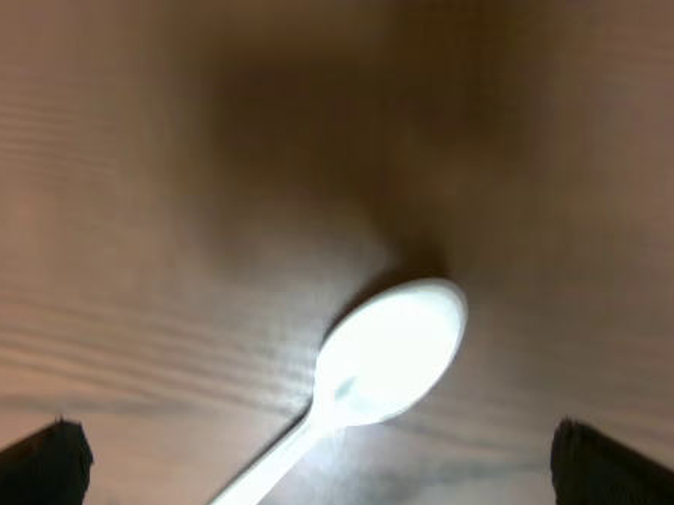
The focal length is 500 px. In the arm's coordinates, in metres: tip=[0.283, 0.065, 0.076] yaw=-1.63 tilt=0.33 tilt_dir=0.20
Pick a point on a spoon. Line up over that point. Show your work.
Spoon: pixel (390, 347)
Spot straight below the gripper: (332, 338)
Offset right in the image ~ 0.020 m
Offset up in the image ~ -0.003 m
Image right, in the arm's axes = (cos(yaw), sin(yaw)) = (cos(-1.63), sin(-1.63)) = (-0.059, -0.998)
Image up, in the arm's axes = (-sin(yaw), cos(yaw)) = (0.998, -0.059)
Move = offset right * image right + offset up * image up = 0.020 * (-0.059, -0.998) + (-0.003) * (0.998, -0.059) = (-0.004, -0.020) m
New position = tip + move = (0.283, 0.065) + (-0.004, -0.020) = (0.279, 0.045) m
Distance to move = sqrt((-0.004)**2 + (-0.020)**2) = 0.02040 m
Lined up already (within 0.02 m)? 0.02040 >= 0.02, so no
